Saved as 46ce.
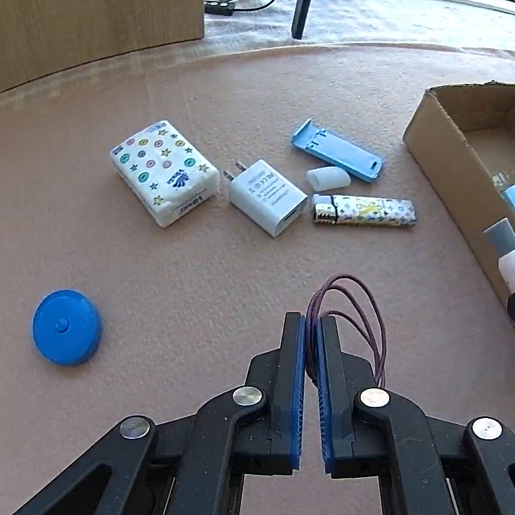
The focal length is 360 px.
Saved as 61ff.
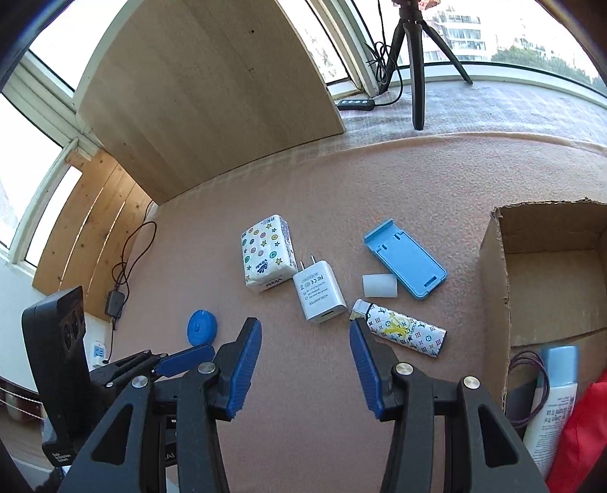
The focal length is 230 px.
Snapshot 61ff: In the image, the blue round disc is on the left.
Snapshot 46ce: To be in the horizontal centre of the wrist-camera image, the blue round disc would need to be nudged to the right.
